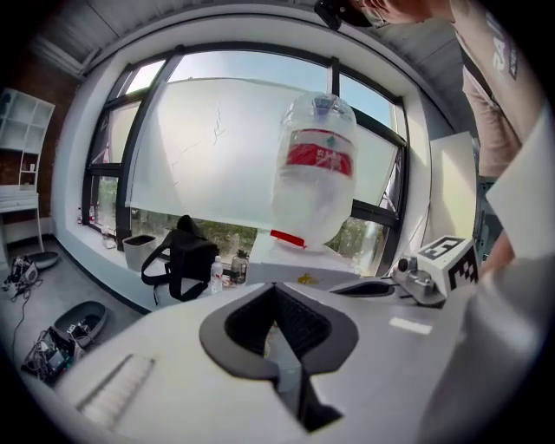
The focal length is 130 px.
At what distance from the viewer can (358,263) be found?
127.9 centimetres

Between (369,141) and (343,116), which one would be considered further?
(369,141)

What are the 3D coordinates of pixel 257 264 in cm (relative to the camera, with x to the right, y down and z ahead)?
(-3.9, 10.0, 28.5)

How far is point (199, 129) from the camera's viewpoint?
839 mm

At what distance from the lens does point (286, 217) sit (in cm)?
33.9

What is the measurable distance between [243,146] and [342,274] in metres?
1.00

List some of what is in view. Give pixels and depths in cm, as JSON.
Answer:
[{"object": "bottle", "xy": [316, 165], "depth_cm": 29.3}]

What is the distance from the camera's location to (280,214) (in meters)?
0.35

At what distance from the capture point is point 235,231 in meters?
1.02

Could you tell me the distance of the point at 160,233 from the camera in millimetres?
963

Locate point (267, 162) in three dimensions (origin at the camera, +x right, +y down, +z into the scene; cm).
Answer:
(-5.8, -42.6, 92.5)

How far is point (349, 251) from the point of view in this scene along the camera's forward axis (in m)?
1.23

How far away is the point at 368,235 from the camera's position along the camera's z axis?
124.2cm

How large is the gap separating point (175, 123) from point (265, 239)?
1.26 meters

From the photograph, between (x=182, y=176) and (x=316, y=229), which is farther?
(x=182, y=176)

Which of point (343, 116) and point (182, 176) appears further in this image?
point (182, 176)

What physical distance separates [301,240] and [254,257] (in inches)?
4.96

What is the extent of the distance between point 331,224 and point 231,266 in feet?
2.61
